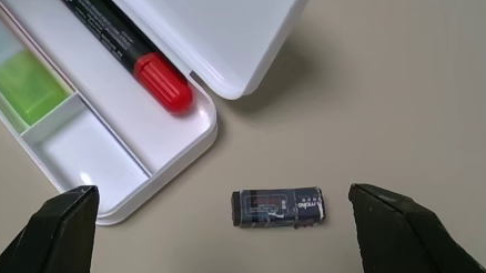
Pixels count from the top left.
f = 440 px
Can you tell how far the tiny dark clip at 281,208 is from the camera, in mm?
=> The depth of the tiny dark clip at 281,208 is 202 millimetres.
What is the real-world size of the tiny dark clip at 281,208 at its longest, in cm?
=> Taking its longest dimension, the tiny dark clip at 281,208 measures about 4.2 centimetres.
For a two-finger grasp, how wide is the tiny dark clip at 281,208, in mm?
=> In reality, the tiny dark clip at 281,208 is 18 millimetres wide.
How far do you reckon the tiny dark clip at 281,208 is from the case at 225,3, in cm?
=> From the tiny dark clip at 281,208 to the case at 225,3 it is 9.6 centimetres.
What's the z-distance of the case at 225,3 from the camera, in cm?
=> The z-distance from the camera to the case at 225,3 is 19.6 centimetres.
